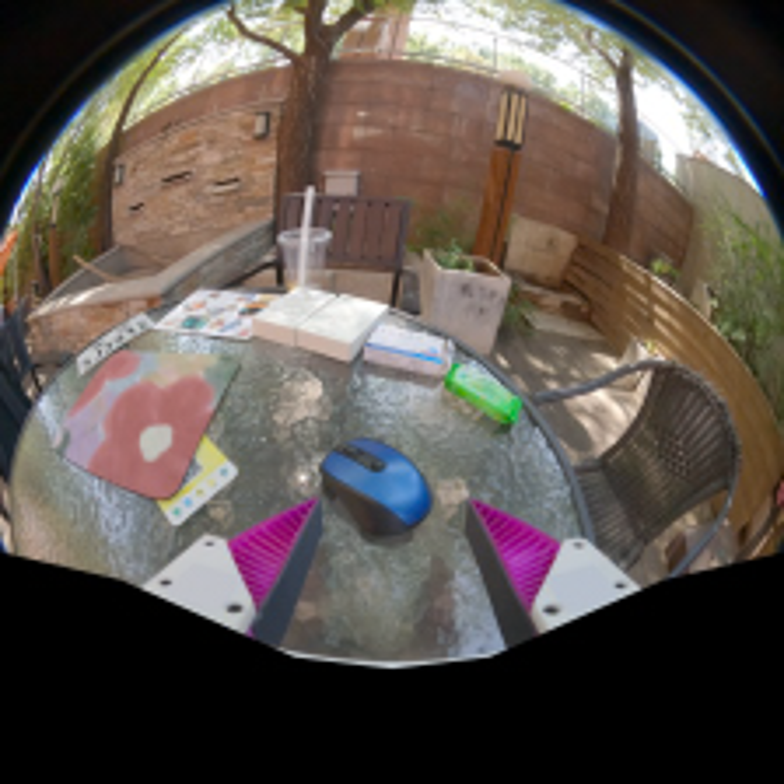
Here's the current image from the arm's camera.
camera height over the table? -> ~215 mm
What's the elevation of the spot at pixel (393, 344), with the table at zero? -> ~23 mm
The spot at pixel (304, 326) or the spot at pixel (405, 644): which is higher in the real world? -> The spot at pixel (304, 326)
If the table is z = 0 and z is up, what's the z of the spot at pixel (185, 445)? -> ~0 mm
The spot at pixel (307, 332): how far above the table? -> ~26 mm
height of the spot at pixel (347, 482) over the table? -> ~24 mm
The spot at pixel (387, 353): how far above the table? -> ~17 mm
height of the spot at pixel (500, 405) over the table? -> ~18 mm
